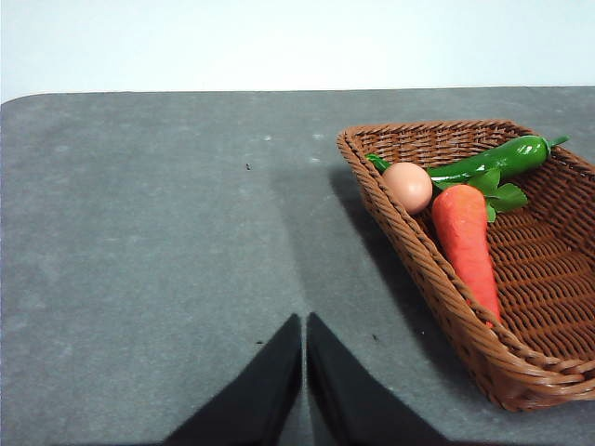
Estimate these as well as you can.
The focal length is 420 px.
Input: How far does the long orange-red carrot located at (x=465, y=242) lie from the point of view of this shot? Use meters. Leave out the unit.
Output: 0.294
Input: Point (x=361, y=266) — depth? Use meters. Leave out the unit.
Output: 0.334
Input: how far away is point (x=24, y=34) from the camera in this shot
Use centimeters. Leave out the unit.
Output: 59.6
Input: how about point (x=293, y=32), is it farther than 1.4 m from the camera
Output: no
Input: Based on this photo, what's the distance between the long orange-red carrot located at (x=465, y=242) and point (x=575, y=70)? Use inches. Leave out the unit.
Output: 26.9
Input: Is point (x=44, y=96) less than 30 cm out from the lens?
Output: no
